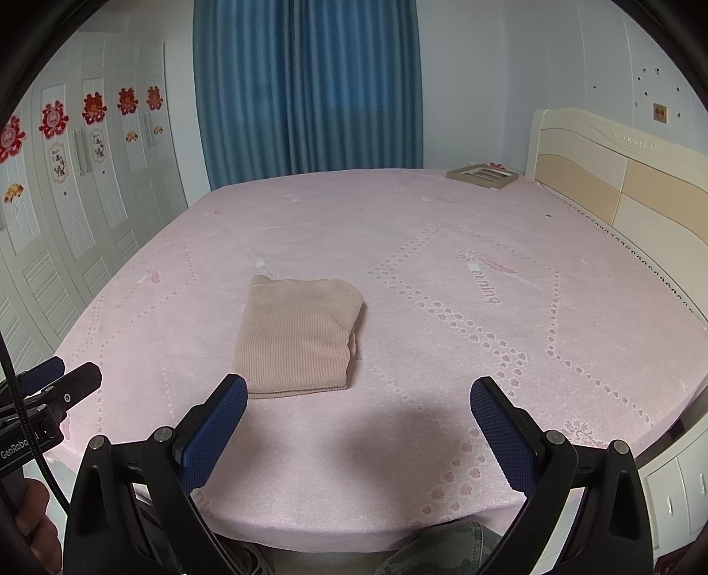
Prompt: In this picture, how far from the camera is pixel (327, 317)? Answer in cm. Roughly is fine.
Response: 50cm.

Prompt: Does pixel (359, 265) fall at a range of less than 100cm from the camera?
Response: Yes.

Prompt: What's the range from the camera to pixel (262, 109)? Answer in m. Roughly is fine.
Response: 1.69m.

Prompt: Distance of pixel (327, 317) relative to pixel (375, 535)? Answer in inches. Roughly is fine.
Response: 15in.

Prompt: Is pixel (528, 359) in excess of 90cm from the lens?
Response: No.

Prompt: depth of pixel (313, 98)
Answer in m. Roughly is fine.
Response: 1.64m.

